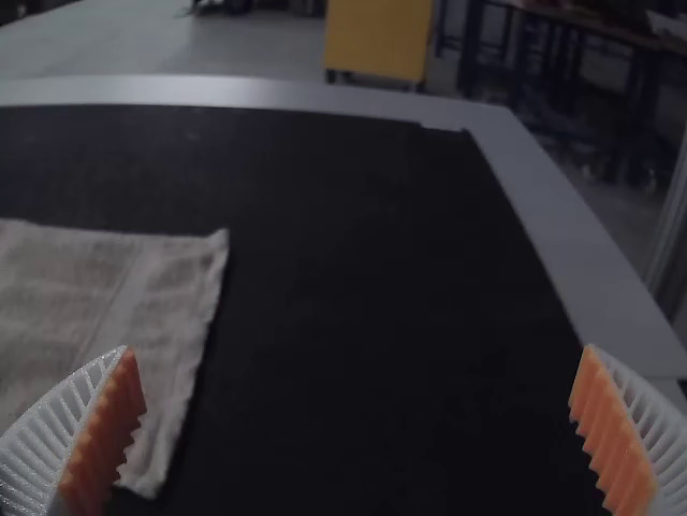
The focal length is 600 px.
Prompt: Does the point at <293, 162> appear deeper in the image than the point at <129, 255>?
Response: Yes.

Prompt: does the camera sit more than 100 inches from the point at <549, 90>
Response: Yes.

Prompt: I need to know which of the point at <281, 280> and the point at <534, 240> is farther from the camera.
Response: The point at <534, 240>.

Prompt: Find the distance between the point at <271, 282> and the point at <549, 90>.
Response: 143.8 inches.

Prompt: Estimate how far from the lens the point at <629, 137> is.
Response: 118.4 inches.

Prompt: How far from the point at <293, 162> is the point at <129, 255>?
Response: 10.9 inches.

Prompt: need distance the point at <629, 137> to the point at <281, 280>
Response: 123.3 inches.

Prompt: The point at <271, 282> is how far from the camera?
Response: 18.7 inches.

